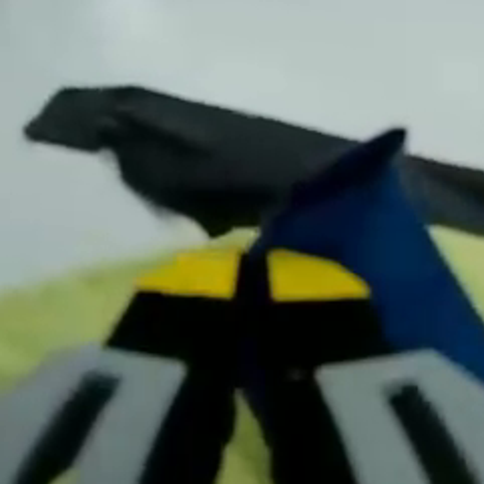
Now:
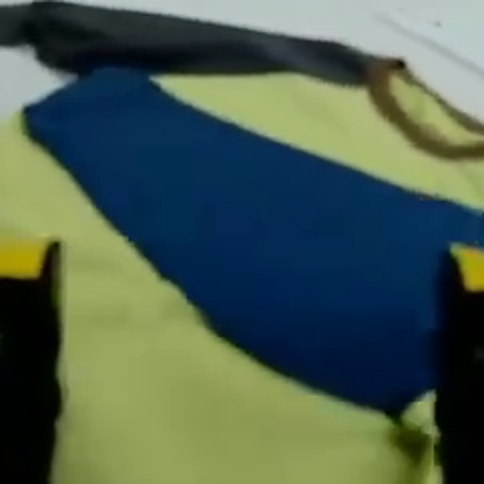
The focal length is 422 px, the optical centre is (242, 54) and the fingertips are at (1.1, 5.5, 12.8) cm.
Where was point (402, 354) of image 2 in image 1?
out of view
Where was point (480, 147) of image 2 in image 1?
out of view
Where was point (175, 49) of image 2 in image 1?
[292, 181]
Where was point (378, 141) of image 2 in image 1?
out of view
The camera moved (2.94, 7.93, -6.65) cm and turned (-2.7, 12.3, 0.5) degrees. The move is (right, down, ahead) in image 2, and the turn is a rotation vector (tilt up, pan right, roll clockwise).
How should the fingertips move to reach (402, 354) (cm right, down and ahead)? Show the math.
Match in image 1: out of view, so can't triangulate
Depth by eye ~ 14.1 cm
Right of the camera ~ 7.0 cm
Down from the camera ~ 13.2 cm
Offset = (right, down, depth) - fingertips = (7.0, 13.2, 14.1) - (1.1, 5.5, 12.8) = (5.9, 7.7, 1.3) cm
Between the fingers? no
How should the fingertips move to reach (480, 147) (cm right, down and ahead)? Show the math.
Match in image 1: out of view, so can't triangulate
Depth by eye ~ 25.1 cm
Right of the camera ~ 16.3 cm
Down from the camera ~ 6.4 cm
Offset = (right, down, depth) - fingertips = (16.3, 6.4, 25.1) - (1.1, 5.5, 12.8) = (15.2, 0.9, 12.3) cm
Between the fingers? no
